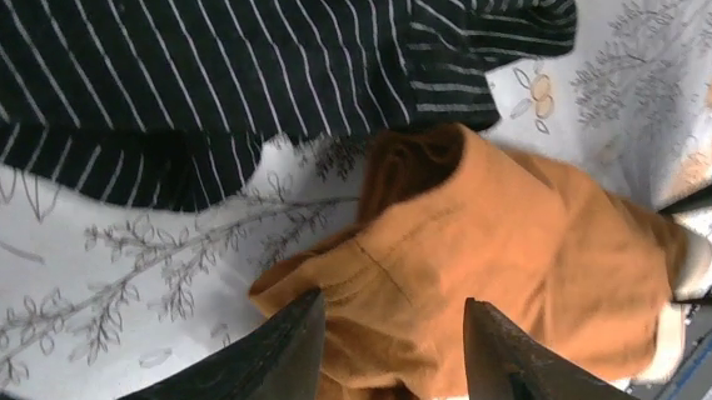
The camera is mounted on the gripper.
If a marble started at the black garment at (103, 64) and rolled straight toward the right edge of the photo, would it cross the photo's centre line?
yes
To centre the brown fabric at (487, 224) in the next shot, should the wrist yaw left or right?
right
